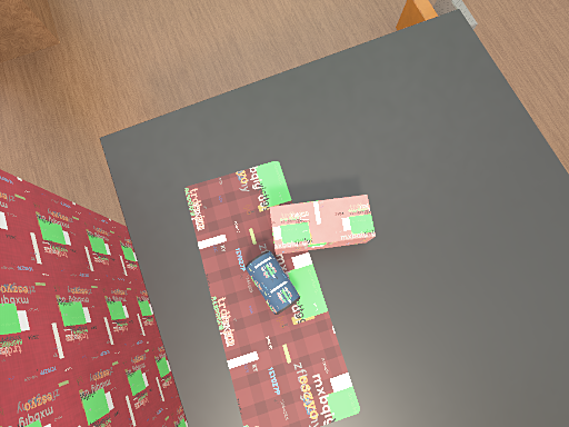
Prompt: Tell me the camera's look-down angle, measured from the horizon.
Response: 76°

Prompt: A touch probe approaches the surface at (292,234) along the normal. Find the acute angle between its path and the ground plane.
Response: 90°

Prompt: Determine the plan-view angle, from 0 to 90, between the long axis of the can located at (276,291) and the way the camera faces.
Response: 34°

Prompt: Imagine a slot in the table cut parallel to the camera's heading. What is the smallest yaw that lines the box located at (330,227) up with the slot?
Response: 82°

